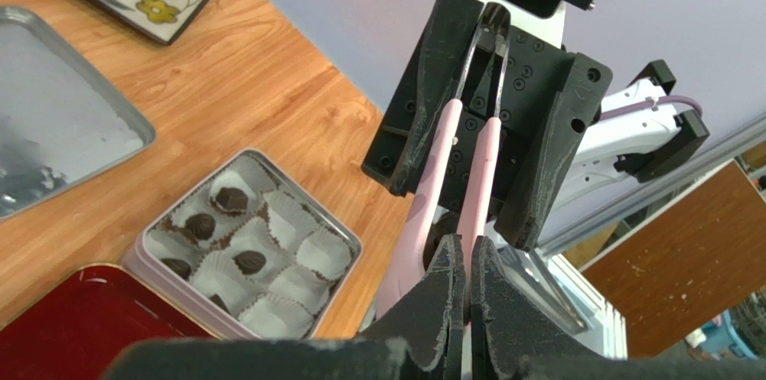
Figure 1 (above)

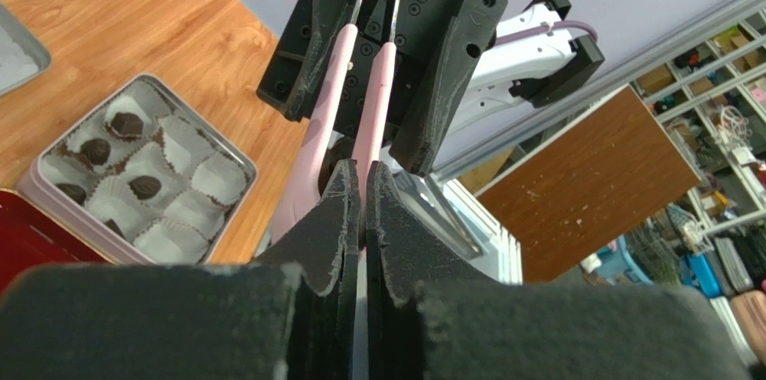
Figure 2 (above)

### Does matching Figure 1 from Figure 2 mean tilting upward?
Yes.

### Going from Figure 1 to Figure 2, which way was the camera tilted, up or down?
Down.

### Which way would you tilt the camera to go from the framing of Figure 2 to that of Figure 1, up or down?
Up.

